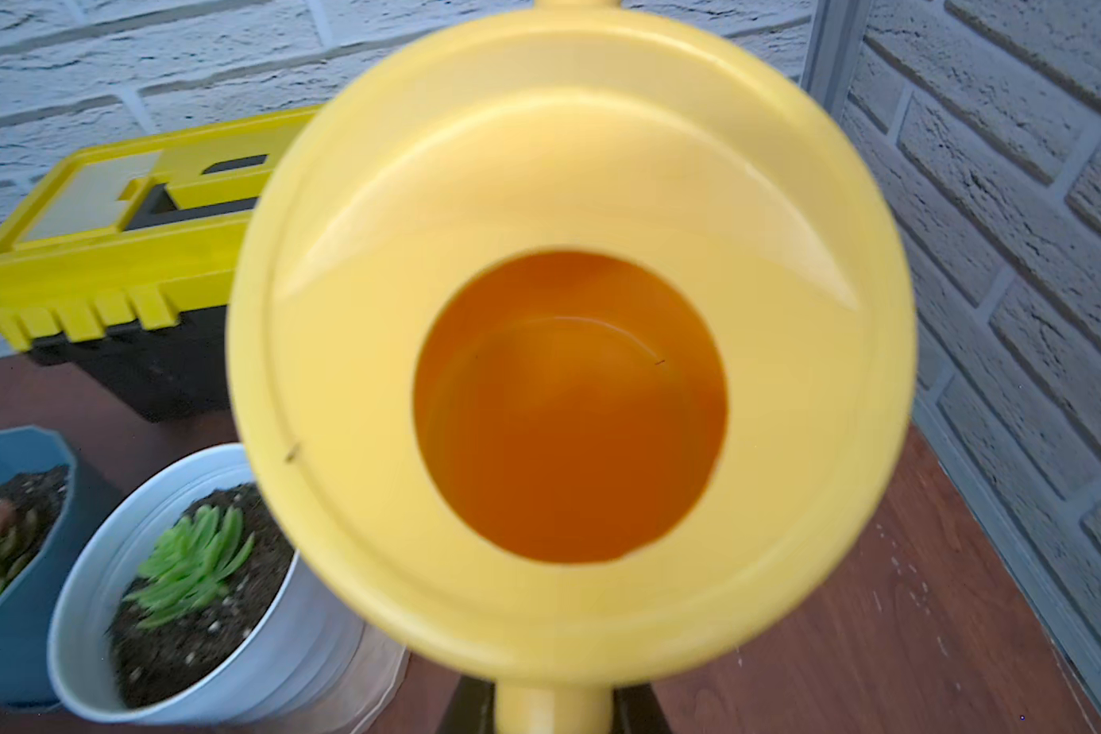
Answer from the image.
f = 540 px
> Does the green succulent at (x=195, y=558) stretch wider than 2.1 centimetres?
yes
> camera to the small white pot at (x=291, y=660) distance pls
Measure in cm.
25.8 centimetres
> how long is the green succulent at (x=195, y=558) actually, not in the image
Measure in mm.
67 millimetres
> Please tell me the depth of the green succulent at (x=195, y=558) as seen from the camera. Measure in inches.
11.2 inches
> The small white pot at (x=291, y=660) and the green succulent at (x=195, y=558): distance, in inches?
3.1 inches
